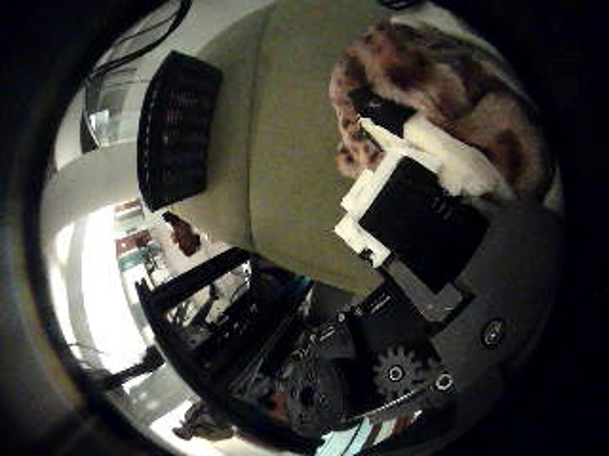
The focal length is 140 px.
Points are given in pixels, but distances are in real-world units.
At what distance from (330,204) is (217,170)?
261mm

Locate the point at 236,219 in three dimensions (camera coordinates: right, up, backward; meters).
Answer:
(-0.147, 0.012, -0.305)

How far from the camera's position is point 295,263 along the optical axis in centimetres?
26.8

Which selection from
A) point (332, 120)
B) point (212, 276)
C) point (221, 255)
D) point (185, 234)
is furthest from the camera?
point (185, 234)

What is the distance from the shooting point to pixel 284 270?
1.502 ft

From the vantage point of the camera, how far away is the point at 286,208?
9.04 inches

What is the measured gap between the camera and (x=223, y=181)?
0.283m

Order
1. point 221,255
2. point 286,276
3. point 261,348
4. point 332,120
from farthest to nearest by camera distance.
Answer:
point 286,276 → point 221,255 → point 261,348 → point 332,120

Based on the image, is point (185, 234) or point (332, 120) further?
point (185, 234)

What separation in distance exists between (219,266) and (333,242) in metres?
0.343

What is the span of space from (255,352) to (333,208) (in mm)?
258

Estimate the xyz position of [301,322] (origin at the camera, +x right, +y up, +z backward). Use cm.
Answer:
(-0.3, -36.6, -47.3)

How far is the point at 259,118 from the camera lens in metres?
0.198

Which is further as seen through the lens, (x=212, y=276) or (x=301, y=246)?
(x=212, y=276)

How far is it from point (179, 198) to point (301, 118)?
0.304 metres

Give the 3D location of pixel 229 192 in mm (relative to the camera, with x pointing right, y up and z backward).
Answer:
(-158, 69, -286)

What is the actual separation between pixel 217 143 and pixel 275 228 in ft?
0.748

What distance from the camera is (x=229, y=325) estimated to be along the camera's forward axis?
431 millimetres

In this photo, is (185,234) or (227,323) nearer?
(227,323)

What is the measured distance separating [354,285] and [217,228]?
35.8 cm

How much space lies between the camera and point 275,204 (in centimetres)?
23.8

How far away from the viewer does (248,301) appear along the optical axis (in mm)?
548

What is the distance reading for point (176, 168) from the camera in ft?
0.721
